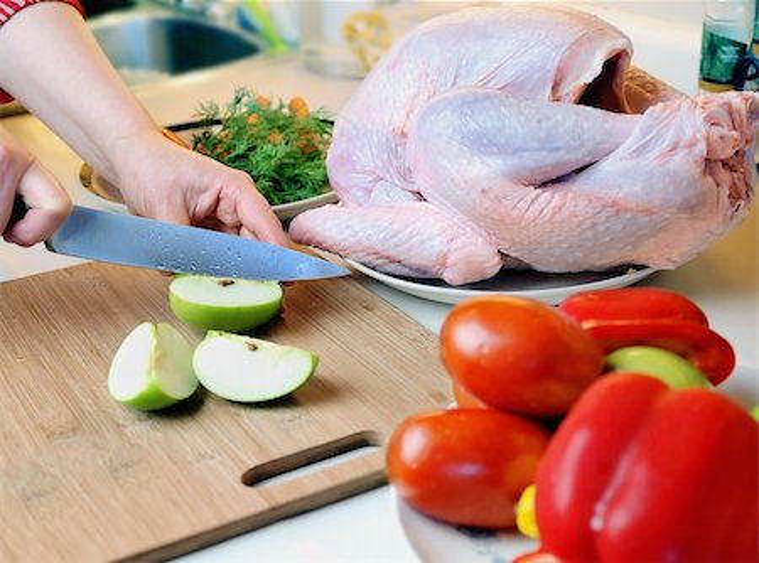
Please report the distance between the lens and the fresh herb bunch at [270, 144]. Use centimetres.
124.8 centimetres

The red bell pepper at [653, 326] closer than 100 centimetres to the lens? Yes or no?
Yes

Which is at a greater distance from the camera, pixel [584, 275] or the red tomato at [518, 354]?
Pixel [584, 275]

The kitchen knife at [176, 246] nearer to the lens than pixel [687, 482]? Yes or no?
No

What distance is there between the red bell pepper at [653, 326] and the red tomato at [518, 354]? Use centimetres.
7.6 centimetres

